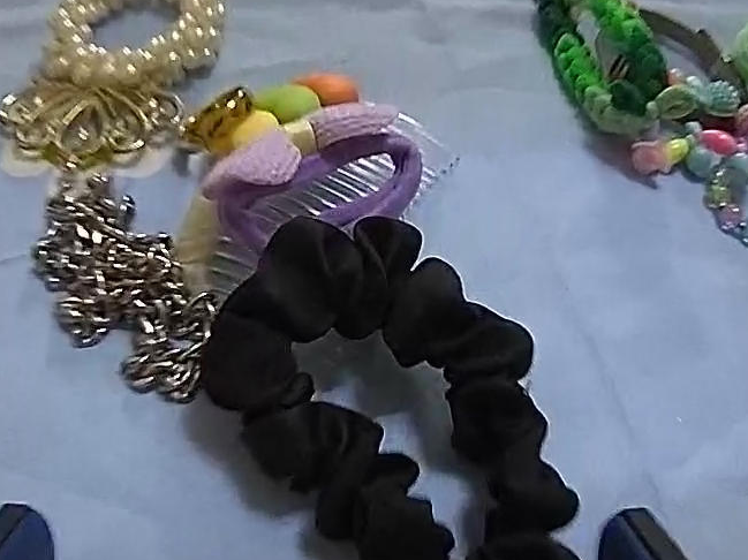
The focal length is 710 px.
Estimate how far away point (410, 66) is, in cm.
21.4
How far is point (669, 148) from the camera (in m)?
0.202
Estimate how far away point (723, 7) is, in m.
0.271
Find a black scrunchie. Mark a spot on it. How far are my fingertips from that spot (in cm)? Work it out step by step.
Where the fingertips would meet: at (325, 504), depth ≈ 13.1 cm
Black scrunchie: at (316, 280), depth ≈ 14.0 cm
Forward = object depth - fingertip depth = 14.0 - 13.1 = 0.9 cm
Right of the fingertips ≈ -0.2 cm
Down from the fingertips ≈ -4.2 cm
Straight-line distance = √(forward² + right² + down²) = √(0.9² + (-0.2)² + (-4.2)²) = 4.3 cm
